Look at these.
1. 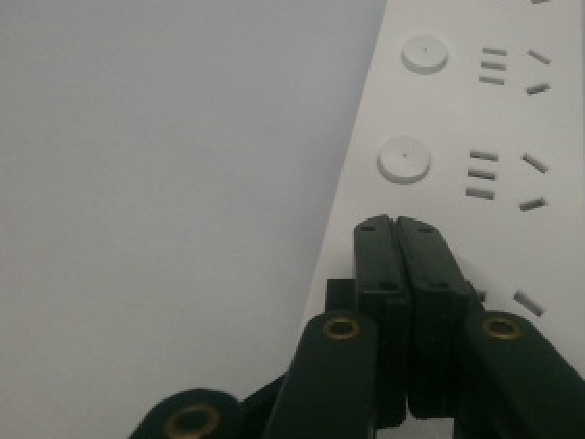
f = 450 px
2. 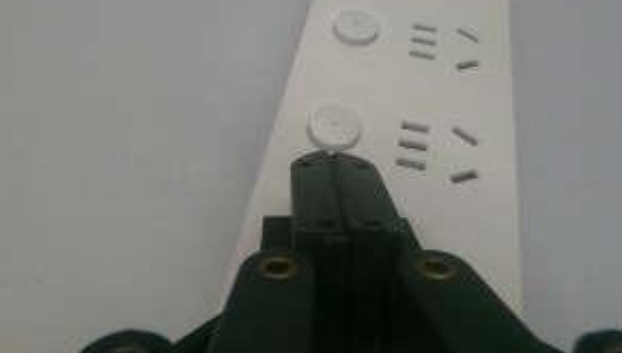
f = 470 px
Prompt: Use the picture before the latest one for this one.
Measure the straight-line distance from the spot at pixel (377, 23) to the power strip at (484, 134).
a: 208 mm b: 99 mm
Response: b: 99 mm

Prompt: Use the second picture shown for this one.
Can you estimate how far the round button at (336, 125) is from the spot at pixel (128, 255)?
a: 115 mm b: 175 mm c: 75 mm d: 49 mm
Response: c: 75 mm

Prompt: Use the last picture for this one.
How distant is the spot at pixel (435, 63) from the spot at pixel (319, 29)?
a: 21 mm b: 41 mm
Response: b: 41 mm

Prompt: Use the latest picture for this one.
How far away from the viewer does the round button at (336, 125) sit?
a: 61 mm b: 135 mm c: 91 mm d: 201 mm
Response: b: 135 mm

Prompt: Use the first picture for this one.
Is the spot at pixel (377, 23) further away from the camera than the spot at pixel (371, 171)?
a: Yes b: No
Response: a: Yes

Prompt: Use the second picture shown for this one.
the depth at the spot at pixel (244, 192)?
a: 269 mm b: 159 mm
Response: b: 159 mm

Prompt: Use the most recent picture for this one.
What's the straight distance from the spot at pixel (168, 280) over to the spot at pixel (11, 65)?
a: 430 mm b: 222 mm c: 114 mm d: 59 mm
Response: c: 114 mm

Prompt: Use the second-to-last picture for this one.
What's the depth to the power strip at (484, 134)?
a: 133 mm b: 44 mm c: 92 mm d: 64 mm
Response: a: 133 mm

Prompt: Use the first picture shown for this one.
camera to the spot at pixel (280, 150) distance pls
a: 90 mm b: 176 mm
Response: b: 176 mm

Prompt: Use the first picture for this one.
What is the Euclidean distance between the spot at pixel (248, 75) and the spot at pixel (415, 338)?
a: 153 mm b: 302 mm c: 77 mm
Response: a: 153 mm

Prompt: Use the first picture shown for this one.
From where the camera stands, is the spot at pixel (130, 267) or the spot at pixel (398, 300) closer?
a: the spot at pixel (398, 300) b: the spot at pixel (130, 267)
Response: a: the spot at pixel (398, 300)

